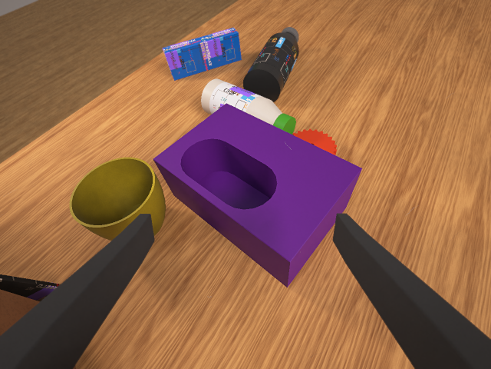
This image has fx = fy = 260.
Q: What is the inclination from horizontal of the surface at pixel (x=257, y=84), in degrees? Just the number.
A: 90
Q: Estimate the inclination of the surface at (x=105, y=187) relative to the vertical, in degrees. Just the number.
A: 8
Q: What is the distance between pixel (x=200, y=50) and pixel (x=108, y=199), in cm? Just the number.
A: 27
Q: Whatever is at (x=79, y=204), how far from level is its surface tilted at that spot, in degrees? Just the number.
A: 88
